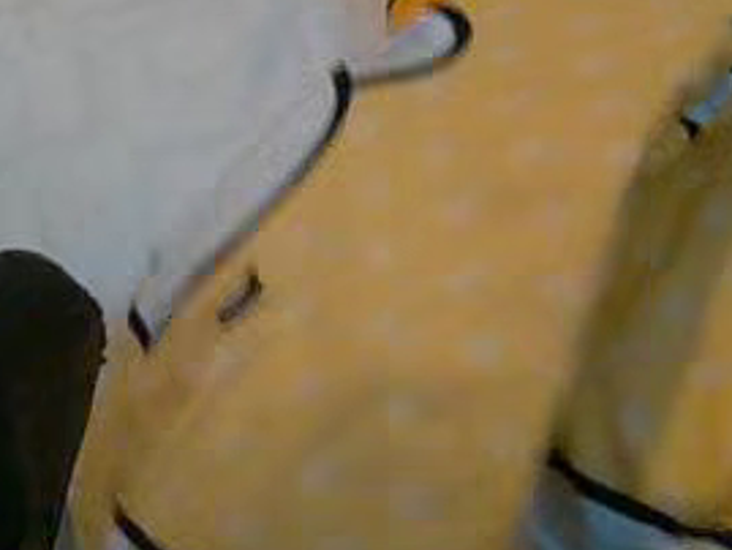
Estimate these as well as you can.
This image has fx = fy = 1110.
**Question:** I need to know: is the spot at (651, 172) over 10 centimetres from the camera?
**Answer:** Yep

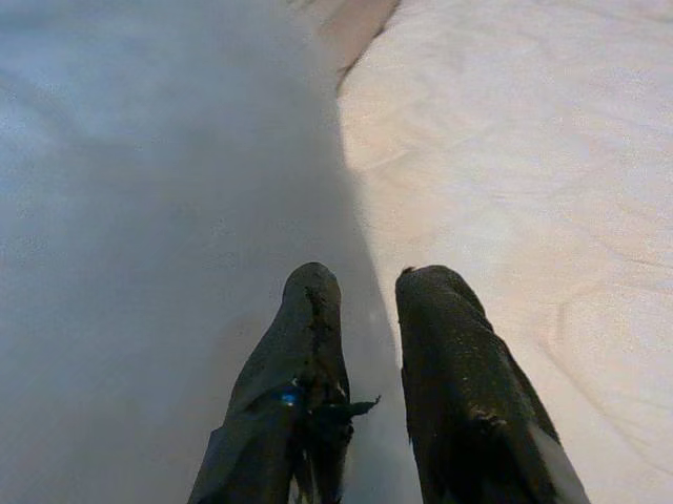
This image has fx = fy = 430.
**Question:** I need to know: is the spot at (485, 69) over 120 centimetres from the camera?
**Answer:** Nope

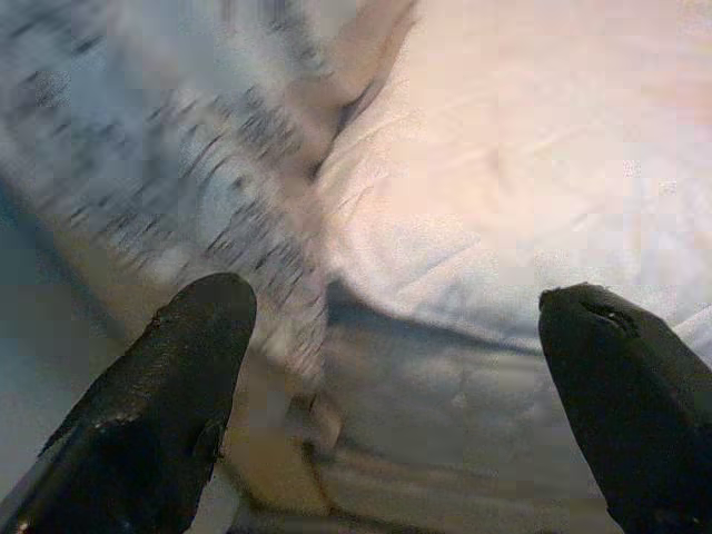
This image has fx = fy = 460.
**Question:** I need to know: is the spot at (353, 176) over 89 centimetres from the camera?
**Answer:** Nope

